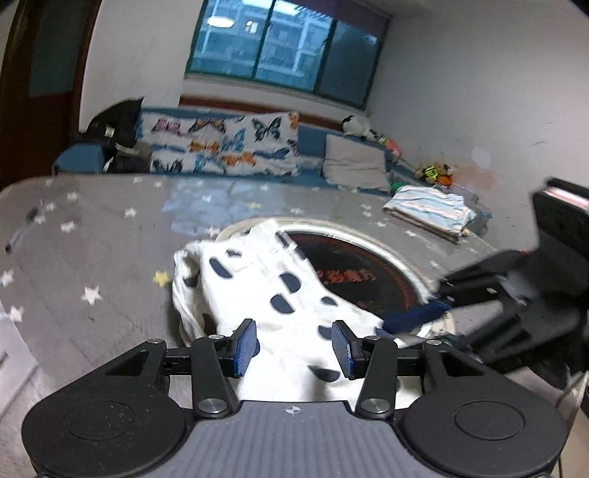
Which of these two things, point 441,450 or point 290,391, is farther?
point 290,391

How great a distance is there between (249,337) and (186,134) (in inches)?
72.77

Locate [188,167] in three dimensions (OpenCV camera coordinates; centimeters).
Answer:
(-65.1, -44.3, 158.4)

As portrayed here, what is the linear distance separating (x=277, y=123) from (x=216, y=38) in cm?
134.8

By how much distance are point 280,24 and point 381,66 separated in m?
1.265

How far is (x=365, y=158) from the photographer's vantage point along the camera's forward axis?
2.259 meters

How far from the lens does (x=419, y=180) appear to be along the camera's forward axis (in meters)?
2.192

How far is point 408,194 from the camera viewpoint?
71.1 cm

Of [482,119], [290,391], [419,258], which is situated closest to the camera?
[290,391]

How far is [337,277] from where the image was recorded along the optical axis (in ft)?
1.111

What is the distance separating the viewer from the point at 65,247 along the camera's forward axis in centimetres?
24.6

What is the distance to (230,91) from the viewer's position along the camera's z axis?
228.5 cm

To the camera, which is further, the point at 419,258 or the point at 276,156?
the point at 276,156

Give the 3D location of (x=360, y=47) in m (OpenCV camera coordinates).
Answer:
(0.756, -2.239, 2.603)

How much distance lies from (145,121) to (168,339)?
1.859 m

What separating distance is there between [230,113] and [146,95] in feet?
2.229

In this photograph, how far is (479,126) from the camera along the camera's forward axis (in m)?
1.739

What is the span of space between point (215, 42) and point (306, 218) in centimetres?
268.8

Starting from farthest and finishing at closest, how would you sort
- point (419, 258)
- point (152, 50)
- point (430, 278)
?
point (152, 50), point (419, 258), point (430, 278)

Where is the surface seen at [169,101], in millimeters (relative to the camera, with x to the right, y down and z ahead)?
(-929, -1041, 1752)

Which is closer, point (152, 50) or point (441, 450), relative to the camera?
point (441, 450)

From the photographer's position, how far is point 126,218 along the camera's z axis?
336 mm

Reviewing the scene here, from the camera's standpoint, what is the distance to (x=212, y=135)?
1744 mm
